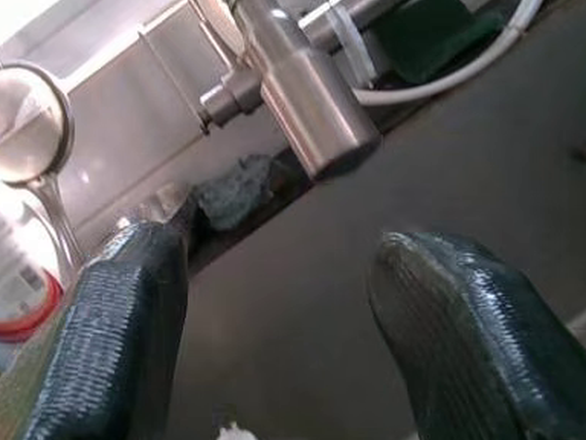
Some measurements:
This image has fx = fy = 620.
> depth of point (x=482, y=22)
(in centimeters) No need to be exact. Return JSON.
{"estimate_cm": 39}
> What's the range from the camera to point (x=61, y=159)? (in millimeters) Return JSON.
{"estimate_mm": 383}
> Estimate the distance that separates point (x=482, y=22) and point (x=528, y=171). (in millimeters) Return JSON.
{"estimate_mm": 105}
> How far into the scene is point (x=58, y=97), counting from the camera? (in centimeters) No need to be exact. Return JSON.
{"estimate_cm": 38}
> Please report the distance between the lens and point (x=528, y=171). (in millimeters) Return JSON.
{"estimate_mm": 421}
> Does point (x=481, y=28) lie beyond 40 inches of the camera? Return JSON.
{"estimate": false}
